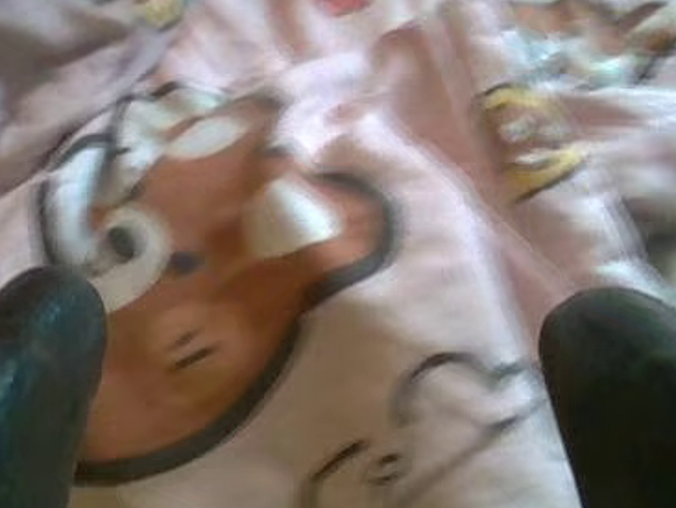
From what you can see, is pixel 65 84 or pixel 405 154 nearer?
pixel 405 154

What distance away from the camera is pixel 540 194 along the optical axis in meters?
0.412

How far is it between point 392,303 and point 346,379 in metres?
0.034

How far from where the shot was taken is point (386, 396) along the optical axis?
0.888ft

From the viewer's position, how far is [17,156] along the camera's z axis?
0.407 m

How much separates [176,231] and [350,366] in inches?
4.36

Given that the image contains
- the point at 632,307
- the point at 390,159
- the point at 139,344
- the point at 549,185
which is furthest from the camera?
the point at 549,185

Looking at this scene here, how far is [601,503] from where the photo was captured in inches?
3.52

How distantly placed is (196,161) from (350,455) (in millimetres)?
175

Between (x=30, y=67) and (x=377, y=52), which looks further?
(x=377, y=52)

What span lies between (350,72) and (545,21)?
24.2 centimetres

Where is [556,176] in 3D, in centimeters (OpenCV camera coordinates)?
(11.7, -4.2, 41.8)

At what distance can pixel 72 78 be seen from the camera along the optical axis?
0.445 metres

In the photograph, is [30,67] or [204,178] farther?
[30,67]

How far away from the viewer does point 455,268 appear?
1.004 feet

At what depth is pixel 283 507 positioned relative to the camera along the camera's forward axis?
27.0 cm

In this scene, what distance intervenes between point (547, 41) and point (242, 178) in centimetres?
36.4

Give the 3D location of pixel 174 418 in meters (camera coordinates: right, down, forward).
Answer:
(-0.065, 0.065, 0.288)

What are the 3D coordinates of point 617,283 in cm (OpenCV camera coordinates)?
(13.6, 1.5, 38.1)

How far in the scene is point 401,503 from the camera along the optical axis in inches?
10.11

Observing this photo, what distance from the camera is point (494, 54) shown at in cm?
47.1

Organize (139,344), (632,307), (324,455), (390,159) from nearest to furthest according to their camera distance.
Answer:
(632,307)
(324,455)
(139,344)
(390,159)

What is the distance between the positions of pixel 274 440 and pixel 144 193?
148mm
